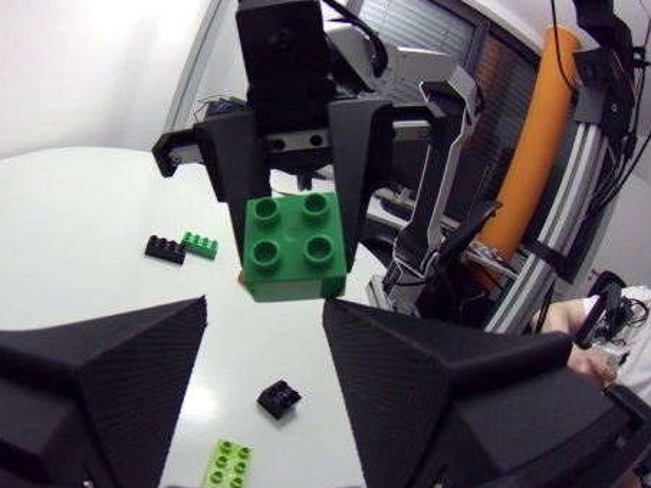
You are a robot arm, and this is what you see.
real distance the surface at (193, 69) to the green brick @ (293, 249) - 107 cm
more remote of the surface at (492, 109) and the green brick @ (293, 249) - the surface at (492, 109)
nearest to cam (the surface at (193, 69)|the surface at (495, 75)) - the surface at (193, 69)
